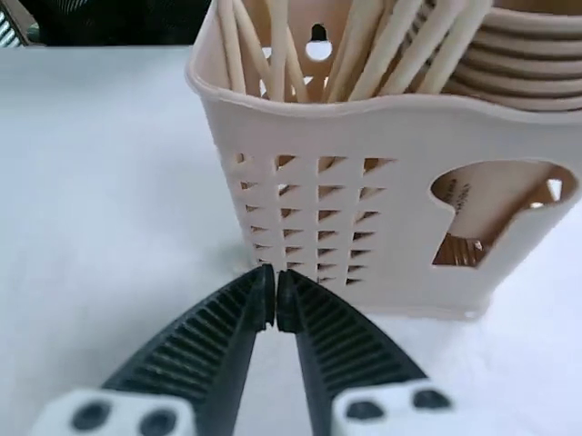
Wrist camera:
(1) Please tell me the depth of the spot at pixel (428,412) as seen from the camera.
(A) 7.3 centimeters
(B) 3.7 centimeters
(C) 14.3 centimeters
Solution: A
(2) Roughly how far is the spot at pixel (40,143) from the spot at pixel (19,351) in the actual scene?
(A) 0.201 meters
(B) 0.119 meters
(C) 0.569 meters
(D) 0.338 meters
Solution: A
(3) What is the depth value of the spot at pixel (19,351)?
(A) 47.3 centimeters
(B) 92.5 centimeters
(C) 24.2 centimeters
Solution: C
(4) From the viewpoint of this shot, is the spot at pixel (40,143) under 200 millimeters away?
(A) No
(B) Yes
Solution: A
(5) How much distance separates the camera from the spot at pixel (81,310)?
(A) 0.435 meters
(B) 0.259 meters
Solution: B
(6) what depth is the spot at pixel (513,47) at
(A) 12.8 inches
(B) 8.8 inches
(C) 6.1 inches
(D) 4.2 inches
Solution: D
